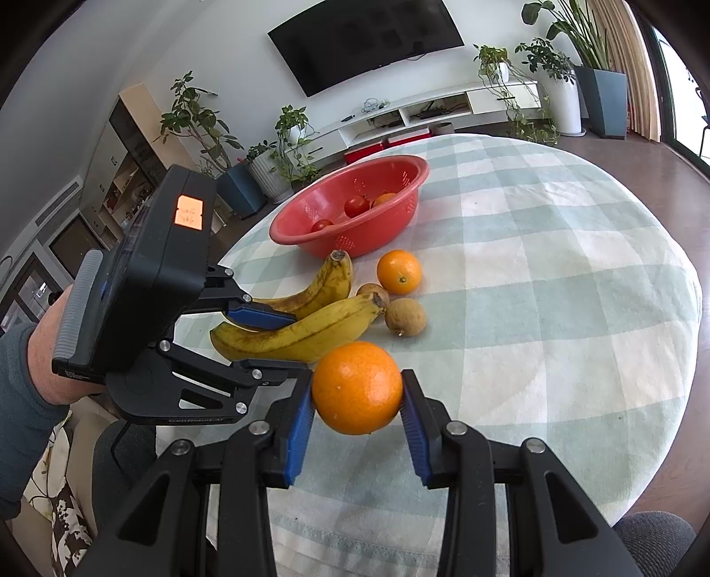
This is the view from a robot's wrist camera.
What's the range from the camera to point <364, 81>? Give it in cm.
160.4cm
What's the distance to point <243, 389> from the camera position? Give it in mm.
155mm
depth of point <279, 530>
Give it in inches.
4.8in
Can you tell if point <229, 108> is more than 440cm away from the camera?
no
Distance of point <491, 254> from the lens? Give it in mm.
207mm
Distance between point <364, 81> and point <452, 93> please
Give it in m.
0.736m
